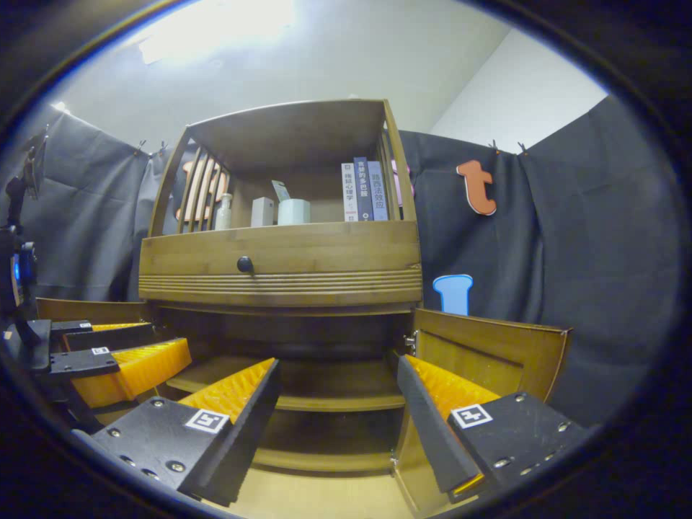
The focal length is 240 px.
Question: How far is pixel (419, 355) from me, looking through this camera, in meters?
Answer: 0.31

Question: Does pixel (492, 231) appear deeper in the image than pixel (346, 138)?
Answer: yes

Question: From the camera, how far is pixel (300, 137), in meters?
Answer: 0.63

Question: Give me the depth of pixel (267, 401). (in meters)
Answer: 0.10

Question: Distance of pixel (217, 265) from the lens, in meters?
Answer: 0.35

